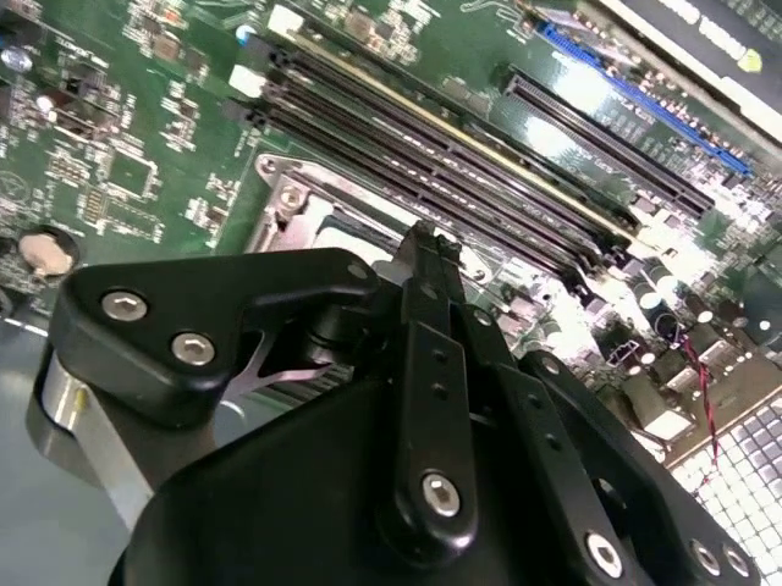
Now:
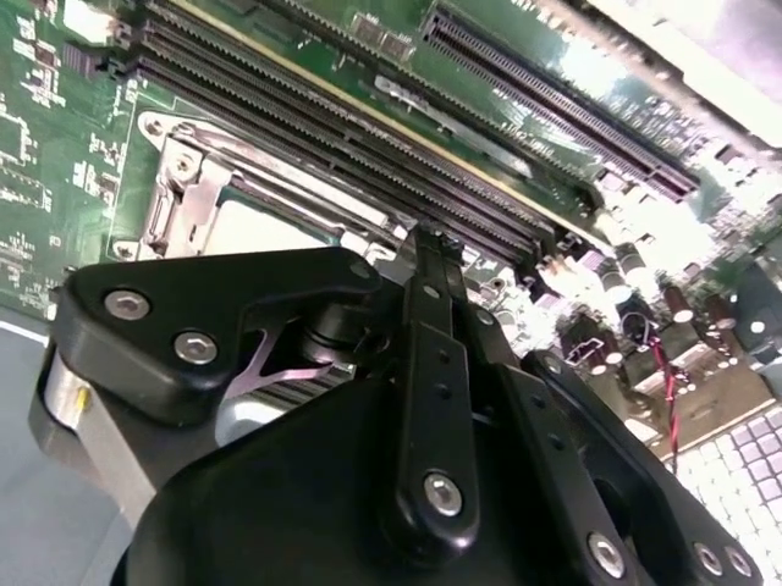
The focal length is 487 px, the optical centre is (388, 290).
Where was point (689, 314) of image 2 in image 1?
[710, 315]
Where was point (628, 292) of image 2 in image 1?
[657, 298]
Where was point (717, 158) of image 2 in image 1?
[724, 184]
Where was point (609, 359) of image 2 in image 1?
[643, 360]
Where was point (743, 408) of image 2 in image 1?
[763, 393]
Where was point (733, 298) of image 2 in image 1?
[741, 304]
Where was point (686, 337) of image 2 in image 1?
[707, 336]
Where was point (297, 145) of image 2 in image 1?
[392, 180]
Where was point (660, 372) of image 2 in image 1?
[688, 369]
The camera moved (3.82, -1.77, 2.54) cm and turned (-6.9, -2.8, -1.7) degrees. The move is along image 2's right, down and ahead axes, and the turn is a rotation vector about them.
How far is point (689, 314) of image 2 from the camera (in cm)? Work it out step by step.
In image 1: (710, 315)
Lens distortion: small
With the camera's turn undone = (710, 315) rotated by (6.9, 2.8, 1.7) degrees = (745, 266)
Parallax in x = 745 - 689 = 56 px
Pixels from centre = 745 - 388 = 357 px
Depth = (focal length * move right - pixels from centre * move ahead) / parallax = (487 * 3.82 - 357 * 2.54) / 56 = (1860.34 - 906.78) / 56 = 953.56 / 56 = 17.0 cm
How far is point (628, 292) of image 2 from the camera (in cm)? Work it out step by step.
In image 1: (657, 298)
Lens distortion: small
With the camera's turn undone = (657, 298) rotated by (6.9, 2.8, 1.7) degrees = (691, 247)
Parallax in x = 691 - 628 = 63 px
Pixels from centre = 691 - 388 = 303 px
Depth = (focal length * move right - pixels from centre * move ahead) / parallax = (487 * 3.82 - 303 * 2.54) / 63 = (1860.34 - 769.62) / 63 = 1090.72 / 63 = 17.3 cm
